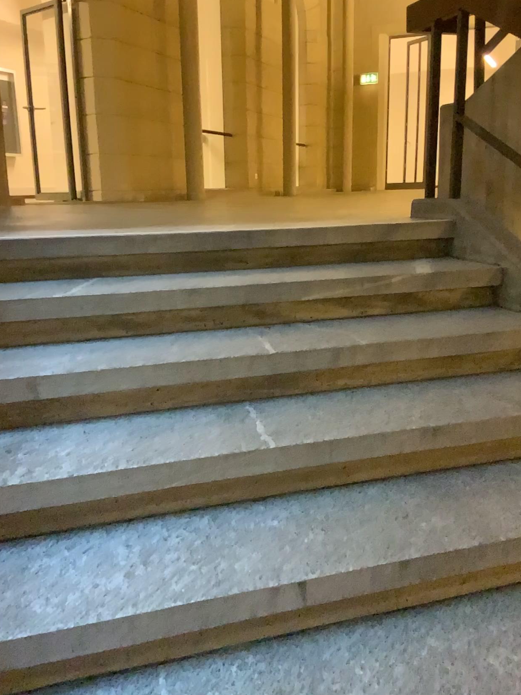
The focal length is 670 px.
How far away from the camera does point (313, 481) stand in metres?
1.74

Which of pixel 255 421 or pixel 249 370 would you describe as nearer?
pixel 255 421

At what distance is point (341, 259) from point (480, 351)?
2.35 ft

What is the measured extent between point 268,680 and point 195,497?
485 mm

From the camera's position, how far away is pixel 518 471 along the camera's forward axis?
6.03 feet

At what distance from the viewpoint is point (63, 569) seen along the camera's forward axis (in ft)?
4.62

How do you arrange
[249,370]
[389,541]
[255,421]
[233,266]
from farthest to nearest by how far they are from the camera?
[233,266]
[249,370]
[255,421]
[389,541]

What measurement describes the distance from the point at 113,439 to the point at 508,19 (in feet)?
6.52

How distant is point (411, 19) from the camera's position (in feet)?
9.54

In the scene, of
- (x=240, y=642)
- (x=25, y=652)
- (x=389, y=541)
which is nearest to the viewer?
(x=25, y=652)

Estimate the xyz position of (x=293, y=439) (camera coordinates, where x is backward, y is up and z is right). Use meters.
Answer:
(-1.70, -0.23, 0.08)

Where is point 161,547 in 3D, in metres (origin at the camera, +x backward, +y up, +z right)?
(-1.49, -0.44, -0.22)

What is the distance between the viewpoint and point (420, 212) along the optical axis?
288 centimetres

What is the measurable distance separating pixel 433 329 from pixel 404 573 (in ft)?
3.07

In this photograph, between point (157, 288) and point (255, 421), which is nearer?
point (255, 421)

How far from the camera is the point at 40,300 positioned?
2.05 metres

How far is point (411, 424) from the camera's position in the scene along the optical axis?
180 cm

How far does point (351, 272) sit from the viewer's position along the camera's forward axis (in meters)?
2.42

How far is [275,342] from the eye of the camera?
6.64 feet

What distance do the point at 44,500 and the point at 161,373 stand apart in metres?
0.50

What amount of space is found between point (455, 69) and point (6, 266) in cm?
212

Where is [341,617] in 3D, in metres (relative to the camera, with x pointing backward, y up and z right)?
(-1.47, -0.58, 0.18)

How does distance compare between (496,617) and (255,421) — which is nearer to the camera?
(496,617)
